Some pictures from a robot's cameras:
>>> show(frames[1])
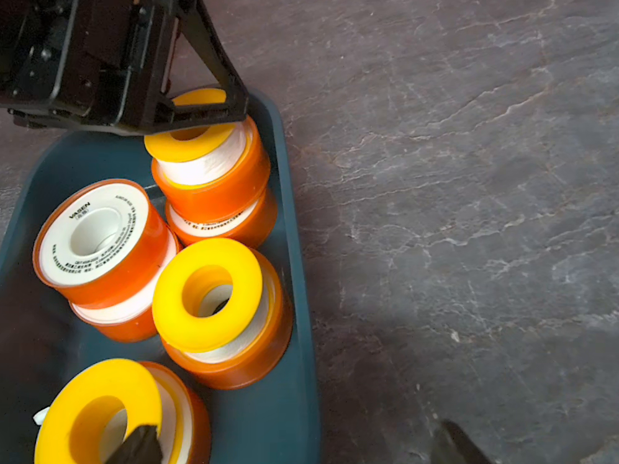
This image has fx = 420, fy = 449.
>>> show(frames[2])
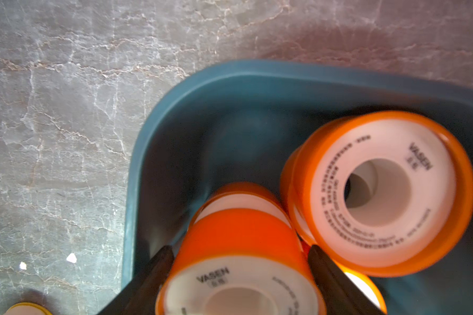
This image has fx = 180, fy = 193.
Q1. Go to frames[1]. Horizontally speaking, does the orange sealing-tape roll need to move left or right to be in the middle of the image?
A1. right

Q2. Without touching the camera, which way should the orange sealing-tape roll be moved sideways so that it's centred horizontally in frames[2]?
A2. left

